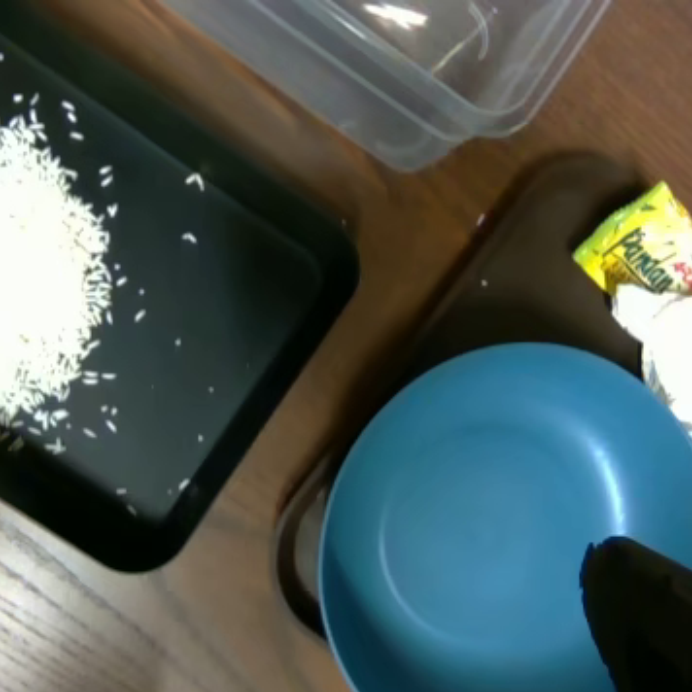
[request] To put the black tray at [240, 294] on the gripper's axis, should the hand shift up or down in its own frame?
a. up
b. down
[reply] b
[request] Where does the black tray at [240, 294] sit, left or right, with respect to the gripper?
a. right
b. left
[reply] b
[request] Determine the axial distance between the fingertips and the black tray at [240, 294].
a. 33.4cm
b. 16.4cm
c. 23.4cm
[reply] c
